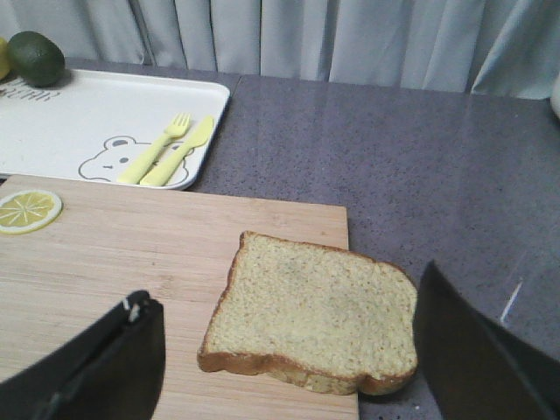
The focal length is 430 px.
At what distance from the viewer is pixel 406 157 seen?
20.75 inches

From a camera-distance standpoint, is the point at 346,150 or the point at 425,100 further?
the point at 425,100

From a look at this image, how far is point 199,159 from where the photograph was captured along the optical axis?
1.599 feet

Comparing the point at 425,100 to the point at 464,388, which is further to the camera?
the point at 425,100

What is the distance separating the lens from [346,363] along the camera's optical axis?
0.878 ft

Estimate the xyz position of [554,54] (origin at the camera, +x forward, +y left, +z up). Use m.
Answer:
(0.650, -0.415, 0.217)

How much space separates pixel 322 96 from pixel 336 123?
0.287 feet

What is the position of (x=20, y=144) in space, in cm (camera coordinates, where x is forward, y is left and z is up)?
(49.0, 28.9, 6.2)

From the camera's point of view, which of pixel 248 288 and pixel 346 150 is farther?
pixel 346 150

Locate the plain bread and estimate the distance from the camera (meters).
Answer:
(314, 316), 0.294 meters

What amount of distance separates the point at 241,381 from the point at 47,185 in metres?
0.271

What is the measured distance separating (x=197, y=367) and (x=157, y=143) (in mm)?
285

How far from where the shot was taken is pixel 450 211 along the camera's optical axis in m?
0.448

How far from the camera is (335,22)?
2.190 ft

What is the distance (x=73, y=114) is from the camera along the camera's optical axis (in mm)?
555

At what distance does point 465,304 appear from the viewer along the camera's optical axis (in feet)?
0.318

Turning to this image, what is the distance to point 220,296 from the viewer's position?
0.325m

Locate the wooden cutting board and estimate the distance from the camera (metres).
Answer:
[131,262], 0.343 metres

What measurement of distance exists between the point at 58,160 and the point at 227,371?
322mm
